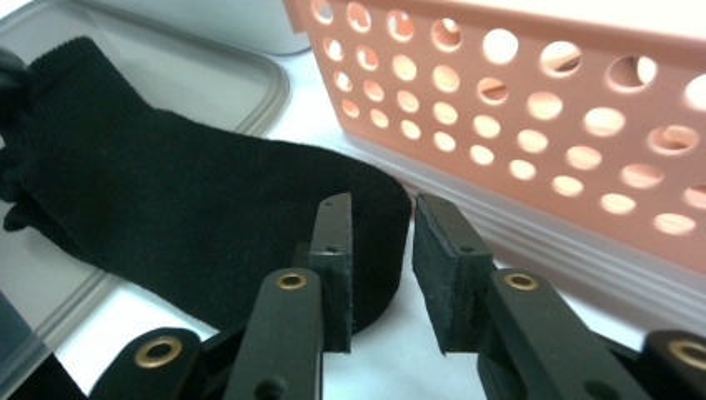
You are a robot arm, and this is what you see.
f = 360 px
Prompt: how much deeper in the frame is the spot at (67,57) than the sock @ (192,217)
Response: Roughly 5.5 cm

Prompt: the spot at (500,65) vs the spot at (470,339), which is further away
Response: The spot at (500,65)

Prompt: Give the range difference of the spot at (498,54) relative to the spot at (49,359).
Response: Roughly -4.7 cm

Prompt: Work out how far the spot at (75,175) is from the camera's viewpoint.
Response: Roughly 17.8 cm

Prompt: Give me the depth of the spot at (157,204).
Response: Roughly 16.4 cm

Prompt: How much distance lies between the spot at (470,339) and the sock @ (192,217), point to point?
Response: Roughly 12.4 cm

